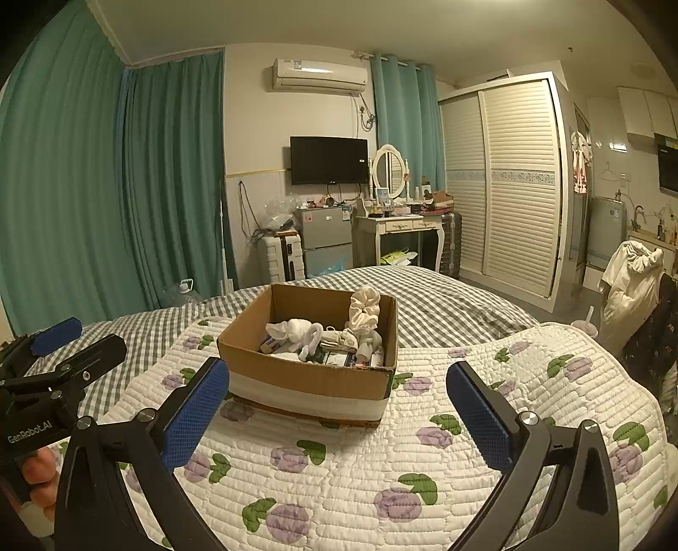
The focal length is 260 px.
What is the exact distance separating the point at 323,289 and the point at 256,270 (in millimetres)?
1848

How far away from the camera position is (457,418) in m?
0.29

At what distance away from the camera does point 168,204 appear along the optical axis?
1732mm

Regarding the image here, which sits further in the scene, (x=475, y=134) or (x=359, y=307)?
(x=475, y=134)

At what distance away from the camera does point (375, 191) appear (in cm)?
230.3

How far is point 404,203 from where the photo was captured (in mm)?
2303

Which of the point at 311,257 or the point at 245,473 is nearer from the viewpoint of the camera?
the point at 245,473

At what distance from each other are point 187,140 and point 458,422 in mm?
2387

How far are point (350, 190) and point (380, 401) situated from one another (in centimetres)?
223.1

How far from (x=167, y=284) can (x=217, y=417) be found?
206.8 centimetres

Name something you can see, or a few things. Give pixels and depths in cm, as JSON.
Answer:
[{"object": "wall-mounted television", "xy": [328, 160], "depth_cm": 208.1}, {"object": "cardboard box", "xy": [309, 377], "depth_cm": 26.8}, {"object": "louvred wardrobe", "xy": [508, 186], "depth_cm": 185.6}, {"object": "cream scrunchie", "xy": [364, 311], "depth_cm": 40.0}, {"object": "bed stand teal curtains", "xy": [127, 190], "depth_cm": 149.6}, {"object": "small fridge", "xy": [324, 241], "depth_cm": 193.9}]

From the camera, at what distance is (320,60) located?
1.82m

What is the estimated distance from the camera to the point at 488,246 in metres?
2.23

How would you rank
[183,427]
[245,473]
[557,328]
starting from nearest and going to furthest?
[183,427] → [245,473] → [557,328]

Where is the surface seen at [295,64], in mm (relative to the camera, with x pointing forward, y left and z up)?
(1619, 351, 1872)

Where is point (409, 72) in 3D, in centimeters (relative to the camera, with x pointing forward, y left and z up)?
(208.3, -80.1, 232.2)

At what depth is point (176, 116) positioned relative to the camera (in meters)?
1.54

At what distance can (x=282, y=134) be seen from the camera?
1.93 meters
